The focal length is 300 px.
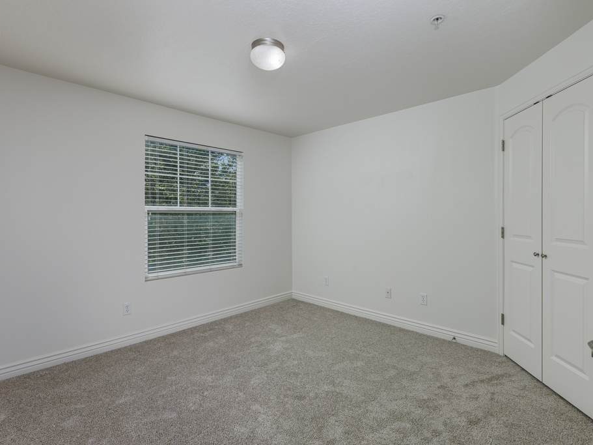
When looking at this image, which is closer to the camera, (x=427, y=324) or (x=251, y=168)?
(x=427, y=324)

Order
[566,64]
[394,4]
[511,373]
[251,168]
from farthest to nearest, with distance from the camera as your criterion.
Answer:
[251,168] > [511,373] > [566,64] > [394,4]

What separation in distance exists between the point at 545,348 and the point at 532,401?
413 millimetres

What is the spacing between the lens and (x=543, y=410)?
199 centimetres

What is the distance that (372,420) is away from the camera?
6.33 ft

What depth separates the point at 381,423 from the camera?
1.90 m

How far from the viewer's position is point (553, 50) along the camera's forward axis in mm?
2172

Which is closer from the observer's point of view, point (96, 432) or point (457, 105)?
point (96, 432)

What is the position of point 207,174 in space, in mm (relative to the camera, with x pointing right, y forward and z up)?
(-1108, 3840, 605)

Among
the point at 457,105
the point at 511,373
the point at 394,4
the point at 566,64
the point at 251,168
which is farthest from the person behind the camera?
the point at 251,168

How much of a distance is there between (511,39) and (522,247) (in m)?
1.61

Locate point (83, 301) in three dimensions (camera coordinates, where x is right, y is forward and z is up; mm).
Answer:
(-1986, 2880, -736)

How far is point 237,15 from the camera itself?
72.2 inches

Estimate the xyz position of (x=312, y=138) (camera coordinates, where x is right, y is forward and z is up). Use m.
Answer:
(0.24, 4.50, 1.24)

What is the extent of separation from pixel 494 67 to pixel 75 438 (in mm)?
3934

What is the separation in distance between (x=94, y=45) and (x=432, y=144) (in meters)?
3.14

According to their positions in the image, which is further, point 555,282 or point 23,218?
point 23,218

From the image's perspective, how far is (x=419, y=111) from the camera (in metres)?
3.36

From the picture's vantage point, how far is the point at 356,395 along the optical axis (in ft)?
7.22

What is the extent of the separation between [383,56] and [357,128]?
166 centimetres

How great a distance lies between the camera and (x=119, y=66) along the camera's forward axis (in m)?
2.48

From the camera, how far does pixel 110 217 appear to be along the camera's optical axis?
3.06 meters

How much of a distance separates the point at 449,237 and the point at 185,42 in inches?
117
